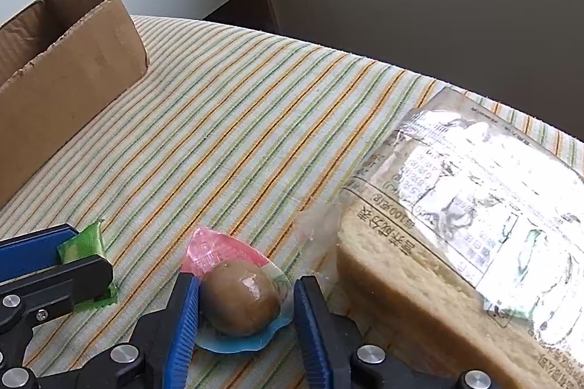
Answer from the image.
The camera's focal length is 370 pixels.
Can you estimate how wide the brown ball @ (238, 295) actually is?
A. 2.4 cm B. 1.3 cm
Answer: A
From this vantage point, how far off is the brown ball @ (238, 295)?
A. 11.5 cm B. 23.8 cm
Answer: A
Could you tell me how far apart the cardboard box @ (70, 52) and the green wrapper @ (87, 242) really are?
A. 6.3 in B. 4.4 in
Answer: B
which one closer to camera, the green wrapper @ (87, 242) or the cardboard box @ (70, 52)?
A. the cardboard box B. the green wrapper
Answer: B
